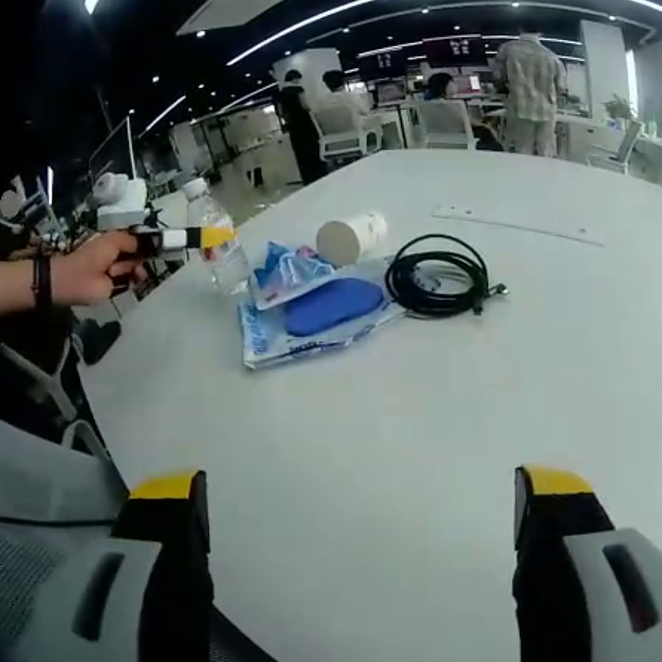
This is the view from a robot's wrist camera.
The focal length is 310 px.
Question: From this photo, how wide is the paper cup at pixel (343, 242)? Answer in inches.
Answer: 2.0

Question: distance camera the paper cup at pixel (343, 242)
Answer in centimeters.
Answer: 37.8

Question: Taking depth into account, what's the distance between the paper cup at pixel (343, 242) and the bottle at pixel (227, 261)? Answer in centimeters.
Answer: 16.3

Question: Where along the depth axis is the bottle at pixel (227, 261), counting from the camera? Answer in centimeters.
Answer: 39.6

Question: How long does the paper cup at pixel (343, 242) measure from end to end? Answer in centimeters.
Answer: 9.6

